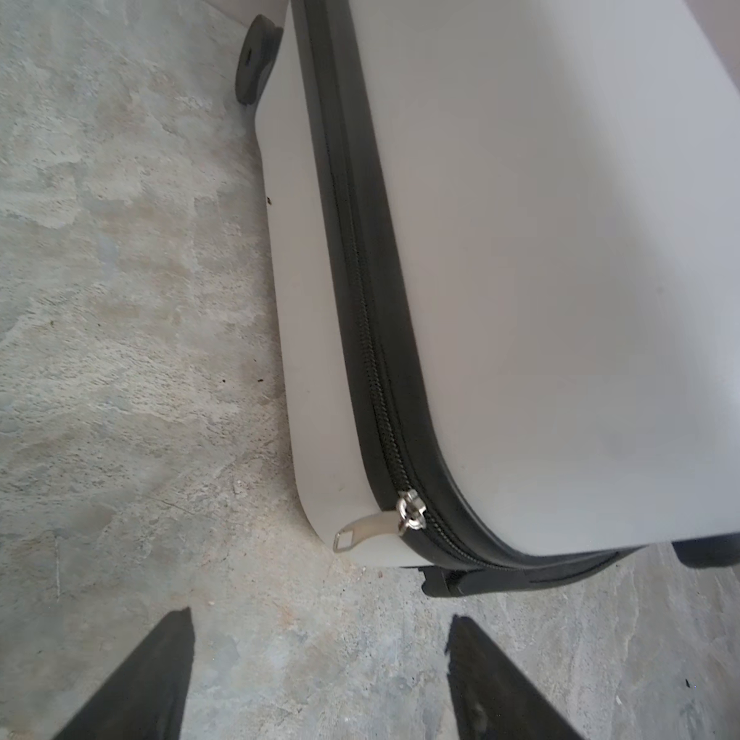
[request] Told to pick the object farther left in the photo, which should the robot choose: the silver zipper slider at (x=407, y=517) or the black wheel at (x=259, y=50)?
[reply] The black wheel
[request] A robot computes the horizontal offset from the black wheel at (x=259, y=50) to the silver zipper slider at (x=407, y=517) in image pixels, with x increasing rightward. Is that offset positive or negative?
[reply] Positive
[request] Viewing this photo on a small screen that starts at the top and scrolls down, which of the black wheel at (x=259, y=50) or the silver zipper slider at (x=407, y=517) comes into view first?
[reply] The black wheel
